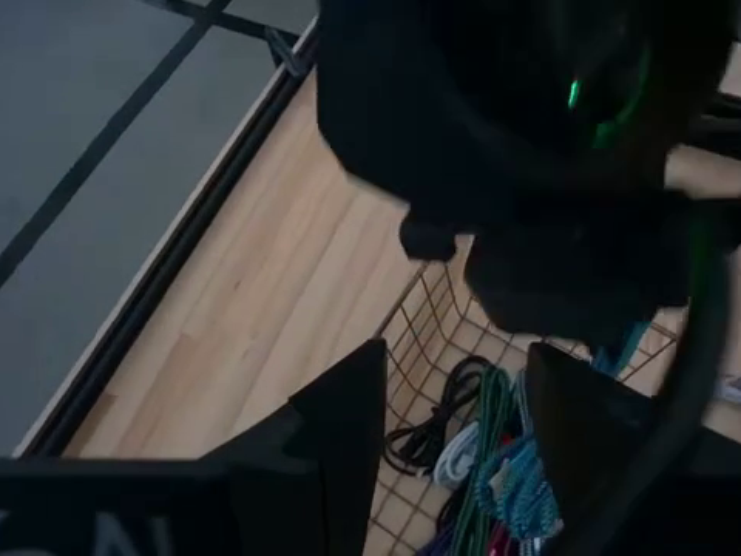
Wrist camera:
Along the gripper's pointing direction, how far is the fingertip plane from the basket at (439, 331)? Use a full sentence. Only counting the approach direction, the basket is forward of the fingertip plane by 35.1 cm.
